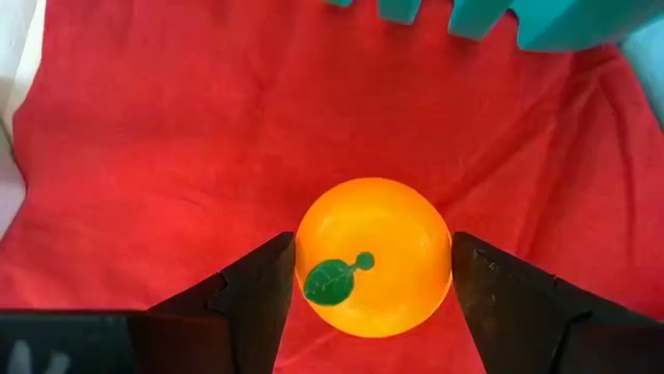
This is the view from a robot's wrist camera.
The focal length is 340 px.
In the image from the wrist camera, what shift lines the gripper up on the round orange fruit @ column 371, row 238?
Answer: right: 0.0 centimetres / up: 1.0 centimetres
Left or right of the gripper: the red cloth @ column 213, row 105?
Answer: left
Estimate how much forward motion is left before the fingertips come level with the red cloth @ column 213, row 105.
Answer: 4.9 centimetres
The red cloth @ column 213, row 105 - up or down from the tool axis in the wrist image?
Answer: up
